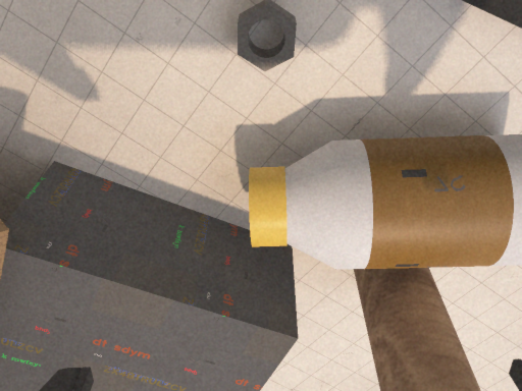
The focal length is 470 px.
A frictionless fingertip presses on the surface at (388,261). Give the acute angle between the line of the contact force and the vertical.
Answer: 24 deg
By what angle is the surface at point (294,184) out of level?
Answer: 67 deg
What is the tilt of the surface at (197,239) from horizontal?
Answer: 90 deg
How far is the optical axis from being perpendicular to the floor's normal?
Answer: 57 deg
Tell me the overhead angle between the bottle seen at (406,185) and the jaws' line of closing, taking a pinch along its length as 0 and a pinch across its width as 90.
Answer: 2 deg
